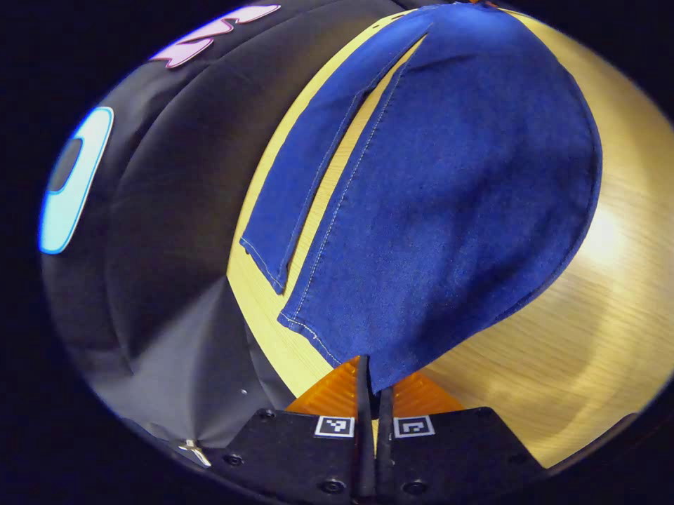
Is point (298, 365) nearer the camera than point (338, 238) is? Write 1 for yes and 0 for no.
0
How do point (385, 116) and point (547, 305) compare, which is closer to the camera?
point (547, 305)
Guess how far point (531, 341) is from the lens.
about 7.4 cm
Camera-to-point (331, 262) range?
about 18.7 cm
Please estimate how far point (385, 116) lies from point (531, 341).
about 21.8 cm
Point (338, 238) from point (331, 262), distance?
about 2.4 cm
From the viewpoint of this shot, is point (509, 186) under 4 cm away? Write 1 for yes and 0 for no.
0
